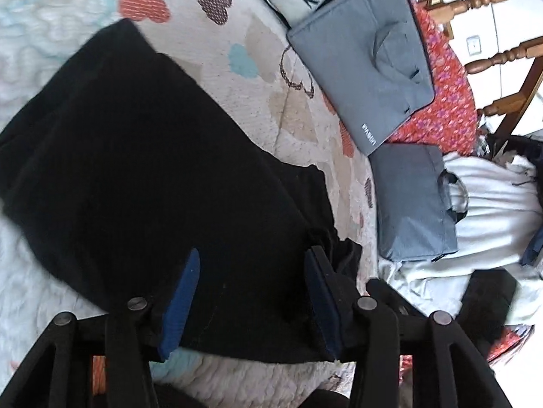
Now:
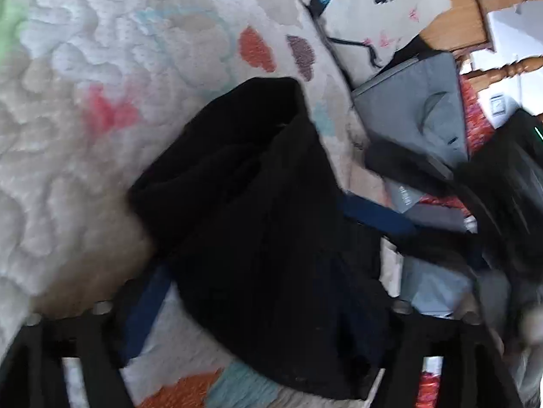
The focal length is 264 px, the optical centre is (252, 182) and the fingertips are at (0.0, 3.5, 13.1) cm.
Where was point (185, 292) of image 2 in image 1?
[35, 246]
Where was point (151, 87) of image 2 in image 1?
[7, 70]
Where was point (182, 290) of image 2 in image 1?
[31, 244]
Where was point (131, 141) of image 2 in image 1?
out of view
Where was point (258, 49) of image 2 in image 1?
[146, 3]
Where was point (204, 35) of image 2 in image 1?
[73, 6]
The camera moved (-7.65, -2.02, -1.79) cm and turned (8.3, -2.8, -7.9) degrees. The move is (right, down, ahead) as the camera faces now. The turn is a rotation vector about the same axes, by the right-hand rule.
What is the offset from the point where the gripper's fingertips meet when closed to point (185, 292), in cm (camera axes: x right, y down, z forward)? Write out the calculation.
Match in image 1: (35, 246)
Lens distortion: too large to triangulate
Depth by eye ≈ 11.5 cm
Right of the camera ≈ -3.2 cm
Down from the camera ≈ 5.2 cm
From the fingertips = (right, down, depth) − fingertips = (-3.2, 5.2, 11.5) − (0.0, 3.5, 13.1) = (-3.2, 1.7, -1.6) cm
Between the fingers? maybe
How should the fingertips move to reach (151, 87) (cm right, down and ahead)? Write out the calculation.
Match in image 1: (7, 70)
Lens distortion: too large to triangulate
Depth by eye ≈ 12.7 cm
Right of the camera ≈ -5.4 cm
Down from the camera ≈ -5.0 cm
From the fingertips = (right, down, depth) − fingertips = (-5.4, -5.0, 12.7) − (0.0, 3.5, 13.1) = (-5.4, -8.5, -0.4) cm
Between the fingers? no
